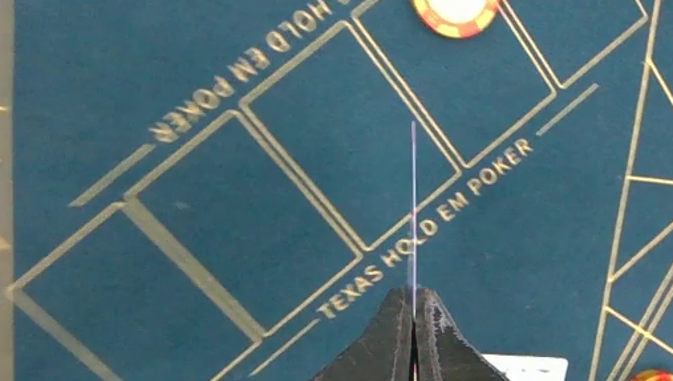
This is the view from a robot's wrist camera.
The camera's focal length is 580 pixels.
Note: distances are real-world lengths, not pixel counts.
**How much is the distance from pixel (425,36) to pixel (518,174)? No need to be exact.**
8 centimeters

**Depth reading at pixel (373,98)? No need to be exact.**
27 centimeters

**Tell me the distance from the camera to pixel (327,324). No need to be exact.**
28 centimeters

**What is the distance between the camera and pixel (559,173)? No need to be exact.**
28 centimeters

**Estimate the real-world distance between pixel (327,324) and pixel (655,189). No need to be exact.**
19 centimeters

**How far off is pixel (425,36) from whoever took this picture? No need to be exact.**
27 centimeters

**What's the depth of pixel (655,189) in this frame? No need to be exact.**
29 centimeters

